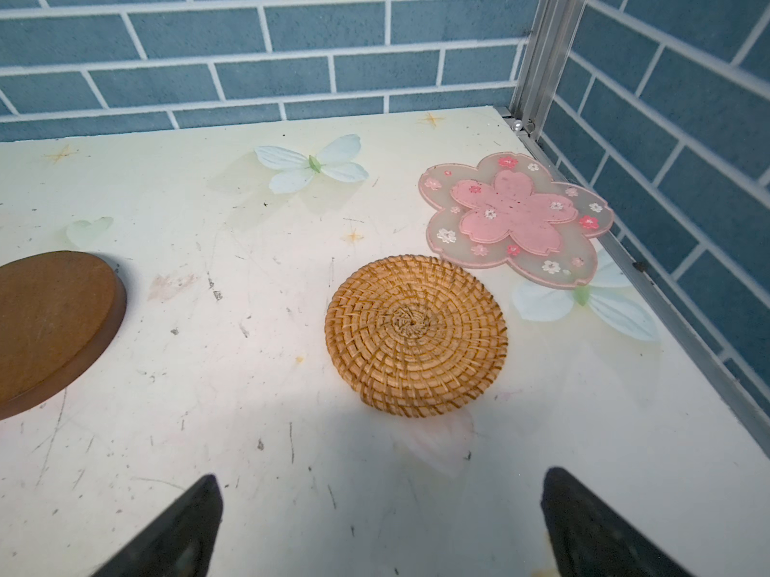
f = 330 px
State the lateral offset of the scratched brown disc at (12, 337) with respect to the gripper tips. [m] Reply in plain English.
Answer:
0.208m to the left, roughly.
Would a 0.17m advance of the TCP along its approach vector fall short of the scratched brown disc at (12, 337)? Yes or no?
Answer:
No
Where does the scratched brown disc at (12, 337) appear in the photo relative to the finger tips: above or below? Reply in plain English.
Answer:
In the photo, the scratched brown disc at (12, 337) is above the finger tips.
